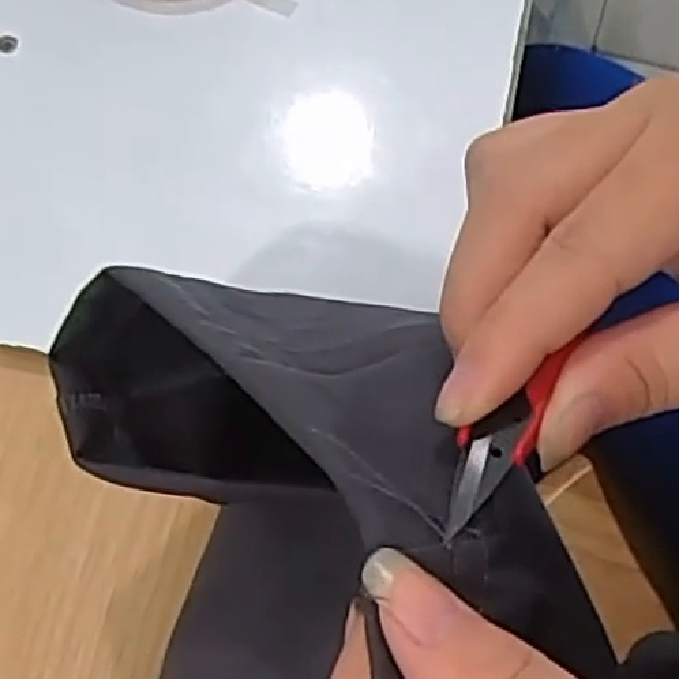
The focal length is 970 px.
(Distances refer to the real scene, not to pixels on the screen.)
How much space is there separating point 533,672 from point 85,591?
8.72 inches

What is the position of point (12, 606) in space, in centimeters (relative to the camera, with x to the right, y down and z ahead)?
(-11.4, 9.3, 34.5)

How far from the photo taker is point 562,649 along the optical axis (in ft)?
1.158

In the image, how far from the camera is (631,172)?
198 millimetres

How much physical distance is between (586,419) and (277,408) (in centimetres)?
6.4

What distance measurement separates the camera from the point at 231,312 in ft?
0.860

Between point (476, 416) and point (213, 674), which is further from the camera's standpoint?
point (213, 674)

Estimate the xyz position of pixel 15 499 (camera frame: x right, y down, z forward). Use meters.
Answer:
(-0.117, 0.058, 0.358)

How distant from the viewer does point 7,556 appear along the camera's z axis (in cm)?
35.1

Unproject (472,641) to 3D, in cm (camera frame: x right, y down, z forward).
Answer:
(2.3, 5.3, 16.8)

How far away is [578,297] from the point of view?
192 mm

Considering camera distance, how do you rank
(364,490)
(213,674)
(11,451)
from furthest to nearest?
(11,451) > (213,674) > (364,490)

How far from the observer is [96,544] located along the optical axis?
0.350 m

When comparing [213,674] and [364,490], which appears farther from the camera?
[213,674]

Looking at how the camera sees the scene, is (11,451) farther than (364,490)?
Yes

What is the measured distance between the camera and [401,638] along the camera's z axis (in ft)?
0.558

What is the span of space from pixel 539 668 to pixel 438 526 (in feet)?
0.104

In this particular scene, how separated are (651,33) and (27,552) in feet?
4.100

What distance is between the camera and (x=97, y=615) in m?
0.344

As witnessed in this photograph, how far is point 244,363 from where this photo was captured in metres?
0.220

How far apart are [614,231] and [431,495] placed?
64mm

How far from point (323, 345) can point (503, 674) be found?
0.390ft

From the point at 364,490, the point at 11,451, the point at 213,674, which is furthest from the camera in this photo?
the point at 11,451
